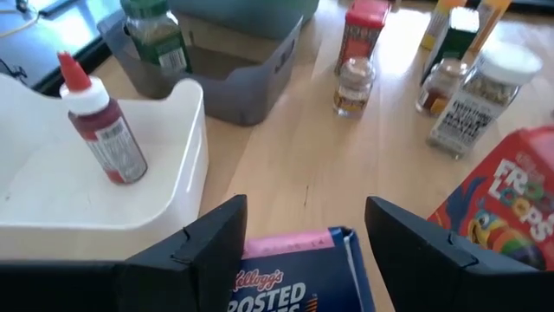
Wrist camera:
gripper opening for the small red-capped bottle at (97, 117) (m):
0.033
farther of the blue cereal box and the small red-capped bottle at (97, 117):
small red-capped bottle
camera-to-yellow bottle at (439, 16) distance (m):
0.403
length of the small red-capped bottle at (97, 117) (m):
0.115
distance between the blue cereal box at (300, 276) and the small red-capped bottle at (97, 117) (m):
0.192
